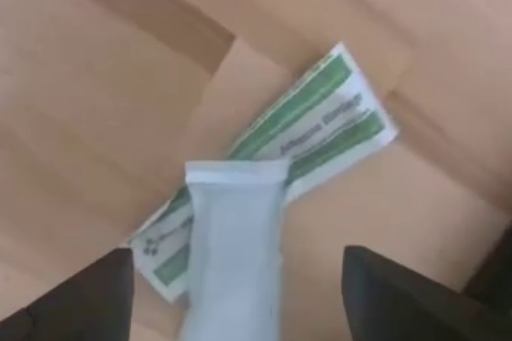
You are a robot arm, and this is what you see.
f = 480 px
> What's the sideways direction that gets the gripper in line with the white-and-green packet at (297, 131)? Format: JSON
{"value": "right"}
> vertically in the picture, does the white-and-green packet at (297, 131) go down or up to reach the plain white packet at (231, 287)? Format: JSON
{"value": "down"}
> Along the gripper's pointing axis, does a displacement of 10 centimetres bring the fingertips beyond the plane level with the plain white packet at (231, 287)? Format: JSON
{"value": true}
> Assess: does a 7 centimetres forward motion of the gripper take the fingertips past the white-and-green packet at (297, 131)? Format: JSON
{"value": true}
